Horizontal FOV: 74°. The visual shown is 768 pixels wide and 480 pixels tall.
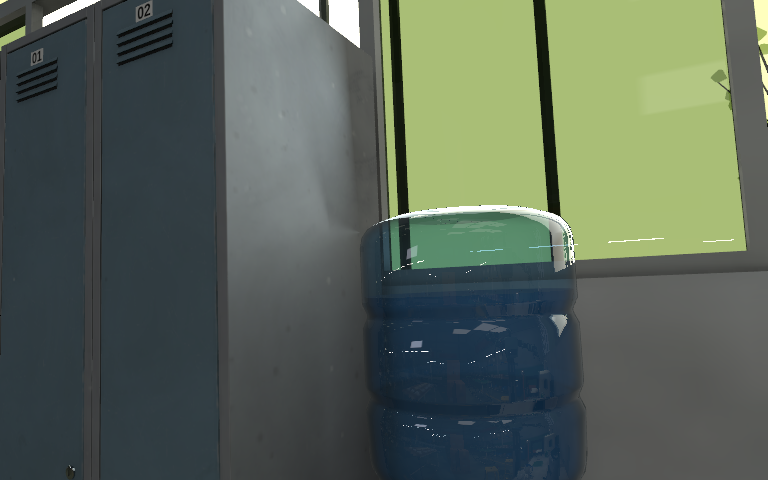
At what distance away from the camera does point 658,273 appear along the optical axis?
2.943 feet

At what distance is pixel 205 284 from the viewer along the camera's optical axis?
0.718m

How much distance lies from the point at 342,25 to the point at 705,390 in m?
7.354

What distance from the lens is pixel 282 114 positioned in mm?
835

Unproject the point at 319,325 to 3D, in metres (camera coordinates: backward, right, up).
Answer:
(-0.881, -0.111, -0.148)

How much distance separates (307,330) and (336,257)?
157mm

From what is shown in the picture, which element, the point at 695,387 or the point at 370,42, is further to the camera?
the point at 370,42

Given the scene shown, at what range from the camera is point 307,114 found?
0.898m

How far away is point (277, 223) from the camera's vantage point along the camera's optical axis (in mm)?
803

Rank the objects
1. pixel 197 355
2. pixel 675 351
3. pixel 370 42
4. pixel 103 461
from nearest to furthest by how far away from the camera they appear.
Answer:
pixel 197 355 < pixel 103 461 < pixel 675 351 < pixel 370 42

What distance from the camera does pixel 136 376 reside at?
0.775 metres

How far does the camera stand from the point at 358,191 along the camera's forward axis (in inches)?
40.80

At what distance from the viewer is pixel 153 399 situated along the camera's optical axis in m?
0.754

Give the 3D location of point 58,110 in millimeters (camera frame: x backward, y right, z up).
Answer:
(-911, -581, 231)

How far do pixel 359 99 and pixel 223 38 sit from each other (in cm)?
38.4

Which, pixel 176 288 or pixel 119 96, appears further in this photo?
pixel 119 96

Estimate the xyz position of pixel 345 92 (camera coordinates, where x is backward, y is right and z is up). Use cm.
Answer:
(-102.1, -7.7, 29.5)

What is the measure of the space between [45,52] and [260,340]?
0.691m

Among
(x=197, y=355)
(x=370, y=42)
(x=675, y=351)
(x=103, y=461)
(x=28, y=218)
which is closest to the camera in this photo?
(x=197, y=355)

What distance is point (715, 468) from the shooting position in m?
0.826

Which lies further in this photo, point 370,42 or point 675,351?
point 370,42

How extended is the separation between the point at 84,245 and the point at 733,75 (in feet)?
3.707
